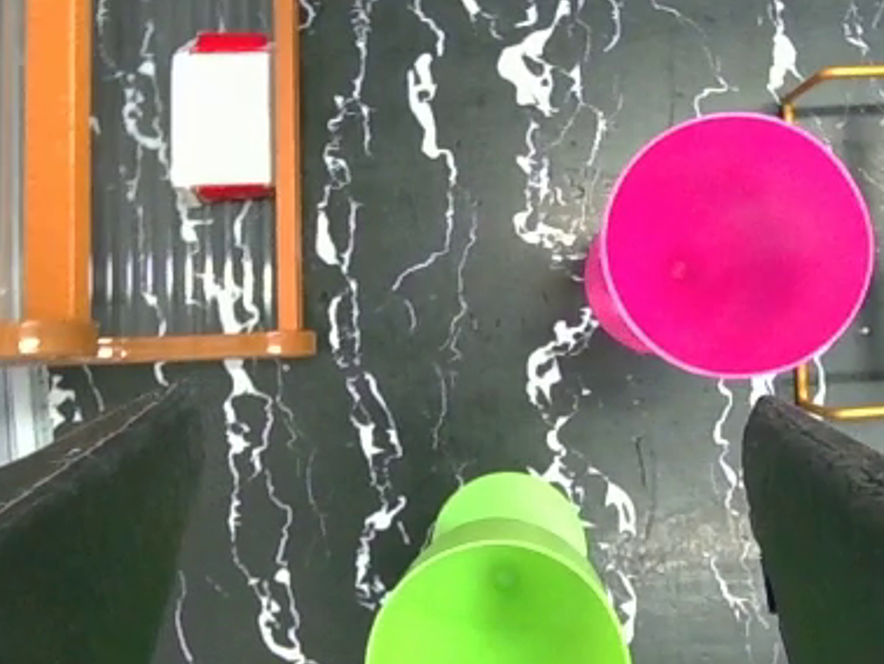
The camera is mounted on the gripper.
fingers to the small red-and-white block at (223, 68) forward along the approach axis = 285 mm
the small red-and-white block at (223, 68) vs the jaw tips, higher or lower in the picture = higher
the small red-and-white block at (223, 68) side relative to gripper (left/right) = left
